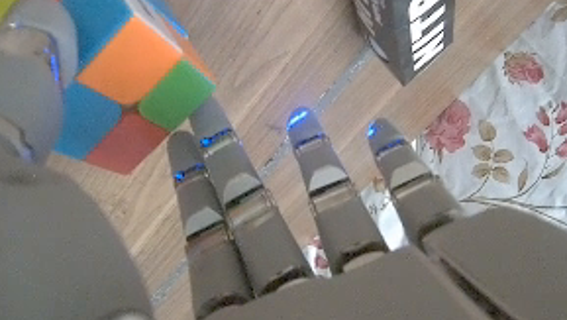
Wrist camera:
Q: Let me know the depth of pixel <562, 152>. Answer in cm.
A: Around 46.9 cm.
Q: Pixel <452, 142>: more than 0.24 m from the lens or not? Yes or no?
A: Yes.
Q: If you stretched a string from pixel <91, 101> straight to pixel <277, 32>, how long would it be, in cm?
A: Around 13.6 cm.
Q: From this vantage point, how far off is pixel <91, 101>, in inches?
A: Around 5.2 in.
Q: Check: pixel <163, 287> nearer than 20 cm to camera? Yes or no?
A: No.
